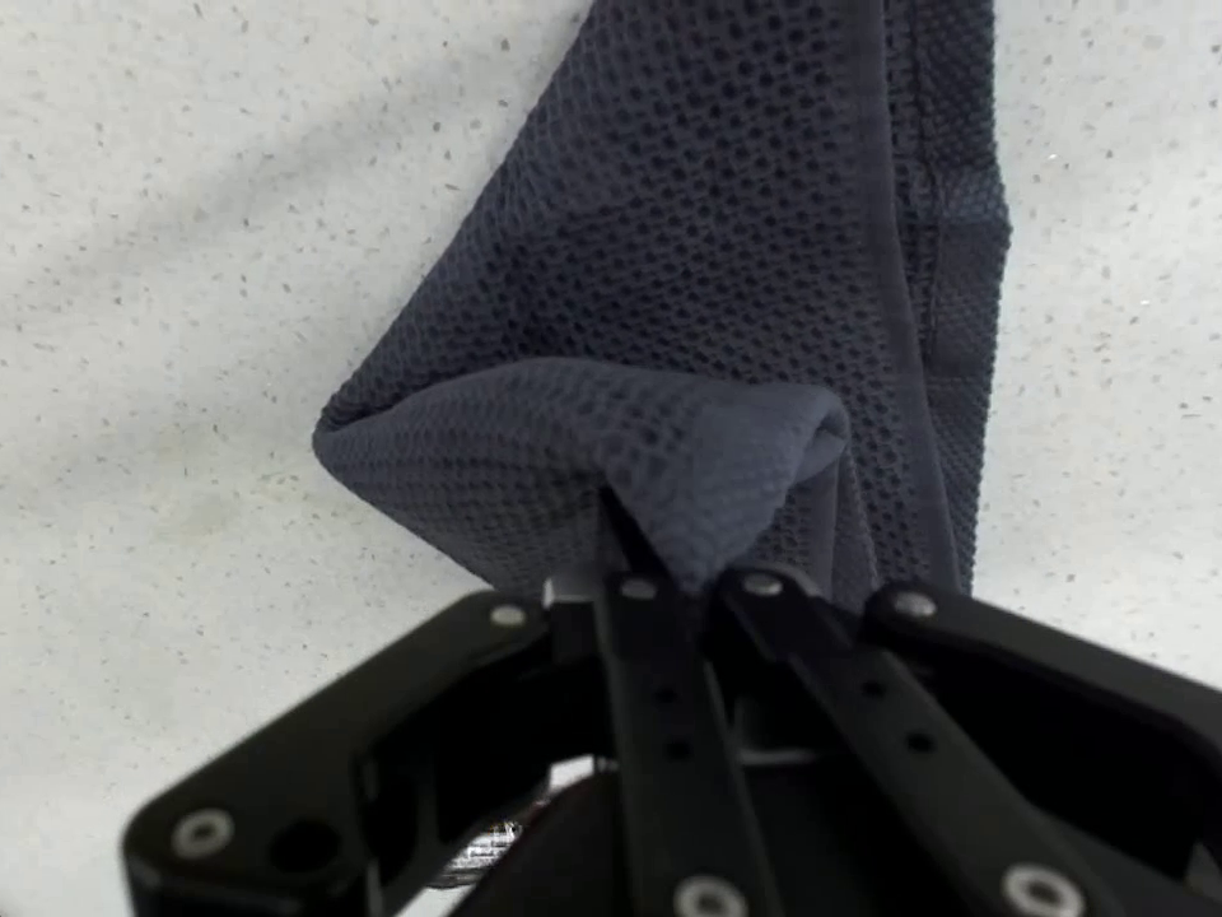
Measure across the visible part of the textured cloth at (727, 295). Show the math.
Real span ≈ 14.9 cm
Endpoints: (418, 289), (996, 301)
Apparent span = √((996 - 418)² + (301 - 289)²) = 578 px
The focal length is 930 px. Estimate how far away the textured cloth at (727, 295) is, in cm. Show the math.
Depth = focal length · real span / apparent span = 930 · 14.9 / 578 = 24.0 cm
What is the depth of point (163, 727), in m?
0.398
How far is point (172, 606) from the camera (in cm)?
35.4
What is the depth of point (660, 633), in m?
0.109
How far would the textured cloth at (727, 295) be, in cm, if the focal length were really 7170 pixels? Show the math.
Depth = focal length · real span / apparent span = 7170 · 14.9 / 578 = 184.8 cm
